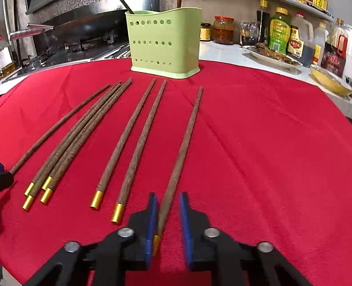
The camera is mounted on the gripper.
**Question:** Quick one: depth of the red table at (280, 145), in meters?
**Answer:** 0.181 m

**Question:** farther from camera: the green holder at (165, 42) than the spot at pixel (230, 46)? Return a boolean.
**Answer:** False

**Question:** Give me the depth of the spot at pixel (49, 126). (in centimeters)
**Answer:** 21.1 cm

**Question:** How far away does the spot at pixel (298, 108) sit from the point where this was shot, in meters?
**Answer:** 0.253 m

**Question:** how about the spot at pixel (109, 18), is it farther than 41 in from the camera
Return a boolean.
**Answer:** False

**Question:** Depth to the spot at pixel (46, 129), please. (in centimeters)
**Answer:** 20.4 cm

